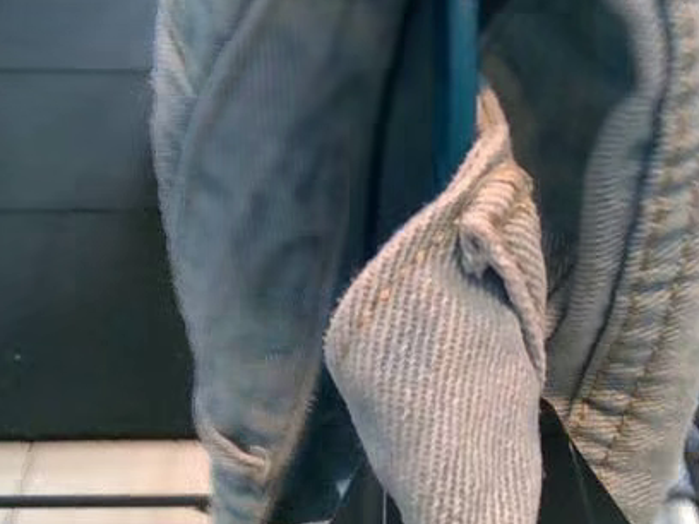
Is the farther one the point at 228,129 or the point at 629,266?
the point at 228,129

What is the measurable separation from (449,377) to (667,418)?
0.04 metres

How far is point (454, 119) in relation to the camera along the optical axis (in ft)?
0.29

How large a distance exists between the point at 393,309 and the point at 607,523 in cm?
3.2

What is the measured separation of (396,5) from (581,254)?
0.209 ft

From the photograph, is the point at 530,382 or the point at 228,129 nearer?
the point at 530,382

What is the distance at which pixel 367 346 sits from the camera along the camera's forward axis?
0.07m

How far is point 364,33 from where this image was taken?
0.13m

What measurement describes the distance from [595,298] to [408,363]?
3.7 cm

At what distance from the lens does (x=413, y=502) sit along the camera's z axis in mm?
62

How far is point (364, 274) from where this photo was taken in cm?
6.9

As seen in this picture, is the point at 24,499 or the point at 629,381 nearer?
the point at 629,381

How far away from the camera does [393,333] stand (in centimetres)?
6.6

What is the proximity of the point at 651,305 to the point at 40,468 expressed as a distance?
891 millimetres

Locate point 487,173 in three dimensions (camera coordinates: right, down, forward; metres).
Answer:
(0.015, -0.010, 0.076)

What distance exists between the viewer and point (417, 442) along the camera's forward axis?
6.3 cm

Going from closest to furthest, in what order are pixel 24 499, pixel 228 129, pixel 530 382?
pixel 530 382 → pixel 228 129 → pixel 24 499

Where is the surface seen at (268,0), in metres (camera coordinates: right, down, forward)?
(-0.014, -0.047, 0.129)

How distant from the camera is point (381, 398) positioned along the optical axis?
0.212 ft

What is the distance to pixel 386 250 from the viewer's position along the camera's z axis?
7.0 cm

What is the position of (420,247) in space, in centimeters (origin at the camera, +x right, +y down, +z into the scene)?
(0.7, -0.1, 6.8)

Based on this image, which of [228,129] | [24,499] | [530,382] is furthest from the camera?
[24,499]

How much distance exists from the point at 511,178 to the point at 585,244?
20 millimetres
